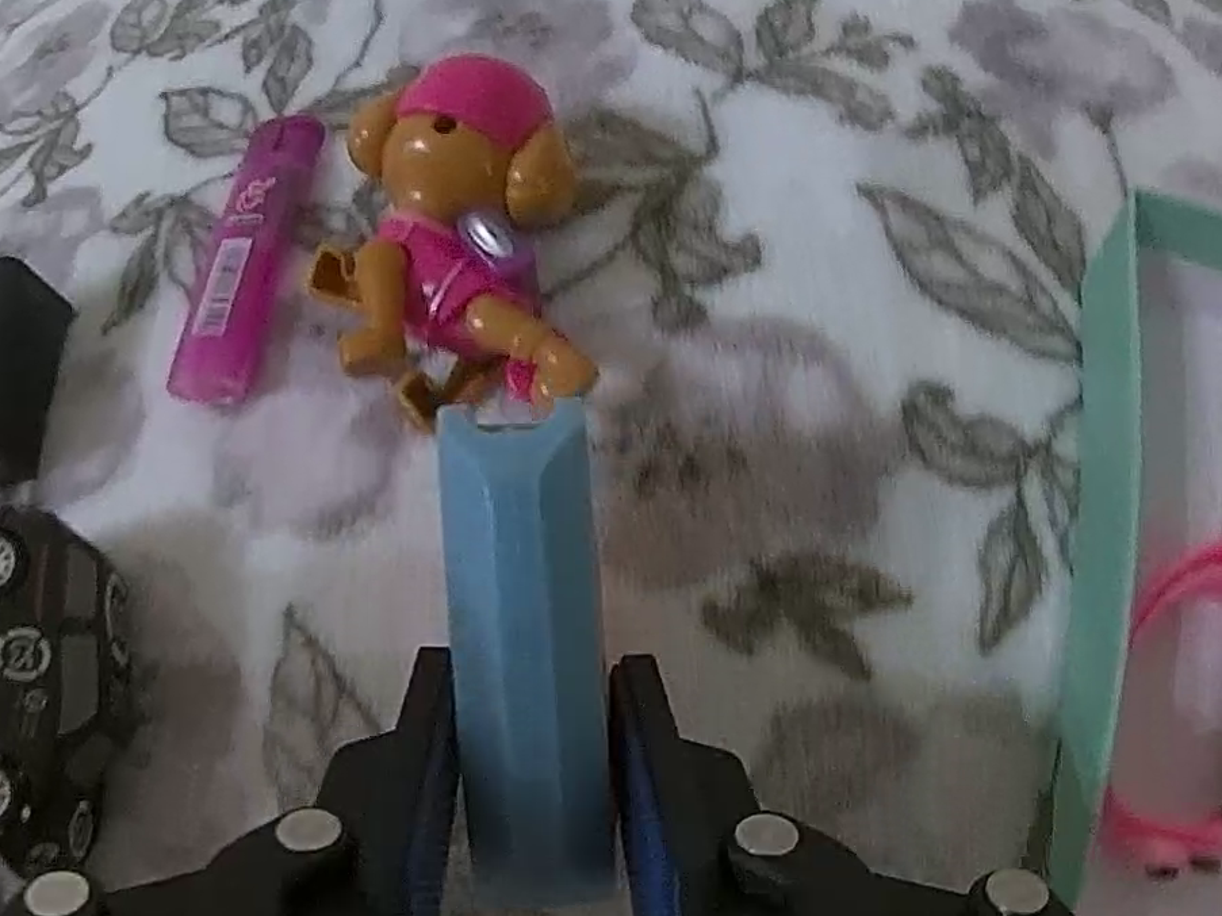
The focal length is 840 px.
The blue bar-shaped block at (528, 678) is fixed in place. Closer to the camera or farther from it: which way does the grey-leaf patterned cover at (860, 75) have to go to reach it? Answer in JSON.
=> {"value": "closer"}
width of the blue bar-shaped block at (528, 678) less than 0.3 in? Answer in JSON.
=> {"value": false}
Horizontal direction for moving the mint-rimmed box at (1198, 330) to the blue bar-shaped block at (528, 678)? (left/right)
Answer in JSON.
=> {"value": "left"}
For a robot that picked up the blue bar-shaped block at (528, 678), which way would it carry it to reach the grey-leaf patterned cover at (860, 75), left or right in the frame? Answer in JSON.
=> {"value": "right"}
Picture-wise, does getting the grey-leaf patterned cover at (860, 75) to the blue bar-shaped block at (528, 678) require moving it down or up? Answer in JSON.
=> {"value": "down"}
Relative to the photo, should the blue bar-shaped block at (528, 678) be pushed down or up so it arrives at the mint-rimmed box at (1198, 330)? Answer in JSON.
=> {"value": "up"}
